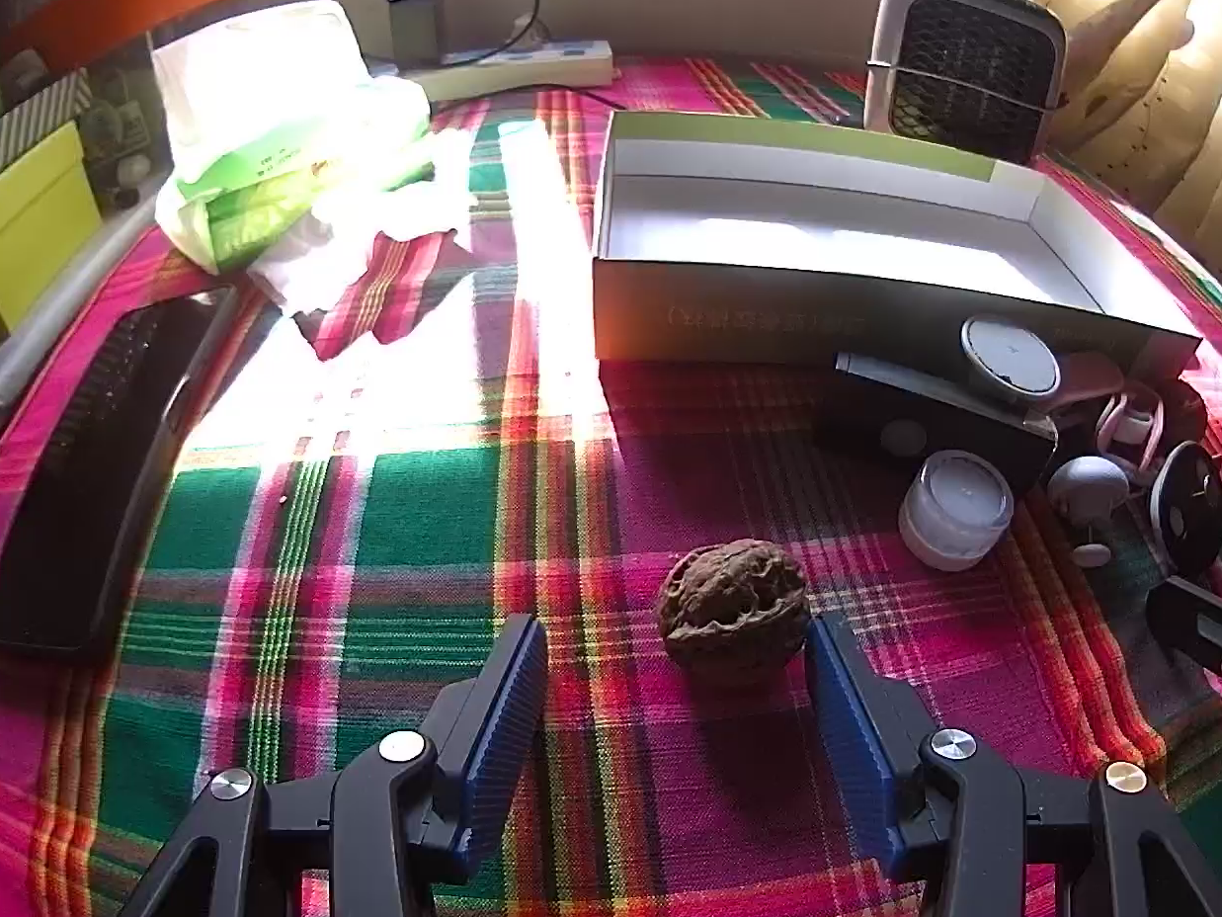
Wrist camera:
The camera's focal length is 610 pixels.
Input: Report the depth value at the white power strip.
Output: Around 37.1 cm.
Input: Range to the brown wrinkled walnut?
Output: Around 11.2 cm.
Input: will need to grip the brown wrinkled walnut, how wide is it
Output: Around 2.9 cm.
